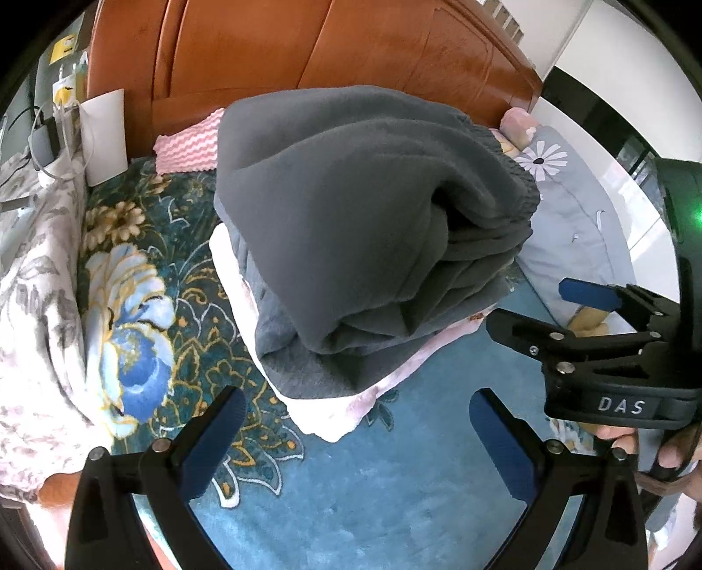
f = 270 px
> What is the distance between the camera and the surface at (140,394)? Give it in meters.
About 0.181 m from the camera.
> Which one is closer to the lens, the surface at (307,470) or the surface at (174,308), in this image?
That's the surface at (307,470).
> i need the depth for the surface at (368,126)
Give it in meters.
I'd say 0.090 m.
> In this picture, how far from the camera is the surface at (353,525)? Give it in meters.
The camera is 0.166 m from the surface at (353,525).
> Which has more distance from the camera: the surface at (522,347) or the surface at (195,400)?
The surface at (195,400), it's more distant.
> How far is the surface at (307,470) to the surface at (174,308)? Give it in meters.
roughly 0.206 m
